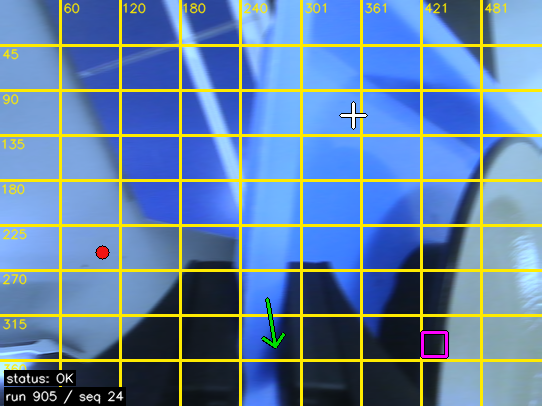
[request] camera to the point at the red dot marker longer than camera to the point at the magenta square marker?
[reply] Yes
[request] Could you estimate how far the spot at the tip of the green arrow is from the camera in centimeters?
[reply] Approximately 10.5cm.
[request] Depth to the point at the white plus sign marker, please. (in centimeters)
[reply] About 21.7cm from the camera.
